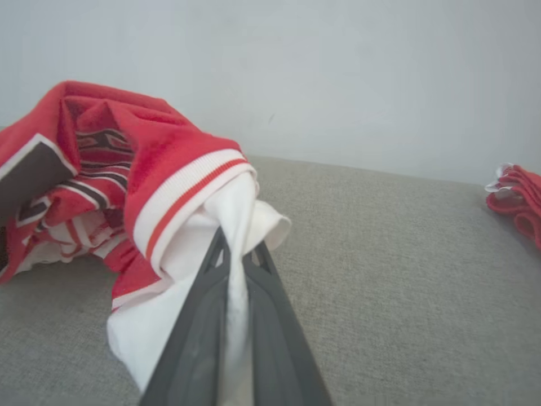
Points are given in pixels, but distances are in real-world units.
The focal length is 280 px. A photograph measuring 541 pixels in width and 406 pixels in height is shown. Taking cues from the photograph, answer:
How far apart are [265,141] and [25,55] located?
0.52m

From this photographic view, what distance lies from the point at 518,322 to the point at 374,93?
0.37 m

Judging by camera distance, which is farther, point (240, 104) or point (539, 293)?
point (240, 104)

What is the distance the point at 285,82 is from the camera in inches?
18.15

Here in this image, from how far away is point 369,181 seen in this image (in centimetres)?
32.7

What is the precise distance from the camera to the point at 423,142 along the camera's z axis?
0.47 metres

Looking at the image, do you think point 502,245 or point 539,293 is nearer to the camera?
point 539,293

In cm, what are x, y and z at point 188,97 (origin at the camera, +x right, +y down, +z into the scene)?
(-14.8, -19.1, 49.9)

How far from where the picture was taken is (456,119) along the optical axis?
442 millimetres

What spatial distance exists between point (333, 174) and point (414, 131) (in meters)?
0.21

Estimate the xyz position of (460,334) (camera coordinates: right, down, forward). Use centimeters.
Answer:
(11.5, 7.9, 16.4)

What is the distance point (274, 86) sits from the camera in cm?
46.6

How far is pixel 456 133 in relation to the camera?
0.45m

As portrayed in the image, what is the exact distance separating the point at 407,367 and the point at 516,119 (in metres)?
0.46

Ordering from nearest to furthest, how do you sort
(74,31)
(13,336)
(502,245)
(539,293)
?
(13,336) < (539,293) < (502,245) < (74,31)

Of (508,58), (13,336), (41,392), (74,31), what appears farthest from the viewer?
(74,31)

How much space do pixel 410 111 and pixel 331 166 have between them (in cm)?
18.2

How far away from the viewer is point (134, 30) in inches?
18.07

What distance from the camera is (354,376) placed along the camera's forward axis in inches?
5.51

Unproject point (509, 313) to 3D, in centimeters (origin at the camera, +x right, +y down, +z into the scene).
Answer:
(15.7, 7.2, 17.9)

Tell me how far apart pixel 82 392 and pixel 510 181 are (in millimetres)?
364

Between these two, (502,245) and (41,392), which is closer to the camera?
(41,392)

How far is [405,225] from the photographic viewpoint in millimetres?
251
